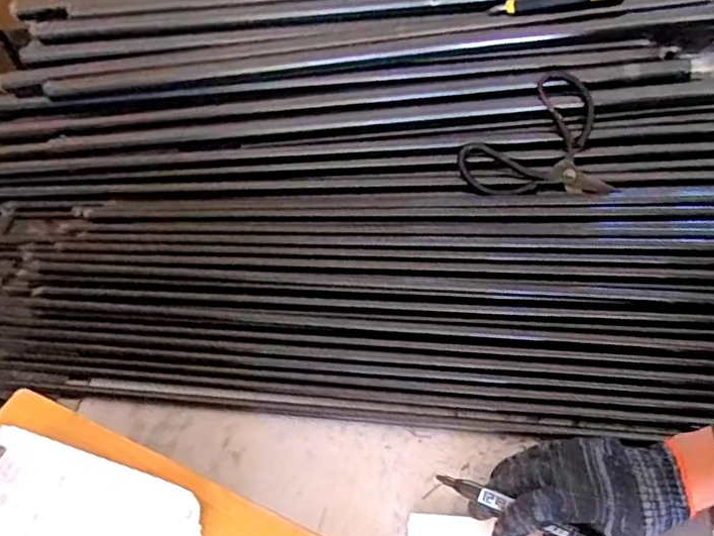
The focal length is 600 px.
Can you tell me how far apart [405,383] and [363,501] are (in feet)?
0.350

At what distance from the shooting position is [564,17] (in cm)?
67.3

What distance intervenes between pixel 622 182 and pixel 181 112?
1.734ft

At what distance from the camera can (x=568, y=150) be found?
2.083 feet

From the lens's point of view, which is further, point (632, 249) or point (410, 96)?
point (410, 96)

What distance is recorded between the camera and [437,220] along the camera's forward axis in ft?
1.990

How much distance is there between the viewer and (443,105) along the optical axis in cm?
68.5

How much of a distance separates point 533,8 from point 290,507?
59.1cm

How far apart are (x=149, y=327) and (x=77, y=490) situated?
0.684ft

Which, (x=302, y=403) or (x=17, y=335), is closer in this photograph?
(x=302, y=403)

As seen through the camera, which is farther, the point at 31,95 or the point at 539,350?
the point at 31,95

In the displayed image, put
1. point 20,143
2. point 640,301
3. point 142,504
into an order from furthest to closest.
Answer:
point 20,143, point 640,301, point 142,504

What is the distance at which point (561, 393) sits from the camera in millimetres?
505

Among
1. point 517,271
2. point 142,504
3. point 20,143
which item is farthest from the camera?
point 20,143

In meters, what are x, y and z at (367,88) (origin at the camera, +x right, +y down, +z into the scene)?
(0.018, -0.211, 0.724)

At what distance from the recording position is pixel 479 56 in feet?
2.278

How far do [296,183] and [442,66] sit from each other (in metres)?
0.218

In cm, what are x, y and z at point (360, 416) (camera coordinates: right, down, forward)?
(0.7, 13.5, 55.0)

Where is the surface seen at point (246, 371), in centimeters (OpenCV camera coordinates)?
(-9.8, 9.8, 59.3)

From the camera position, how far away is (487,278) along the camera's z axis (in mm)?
555

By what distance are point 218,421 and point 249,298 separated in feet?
0.390

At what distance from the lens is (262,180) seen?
0.708 m

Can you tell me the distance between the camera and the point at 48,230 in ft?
2.416
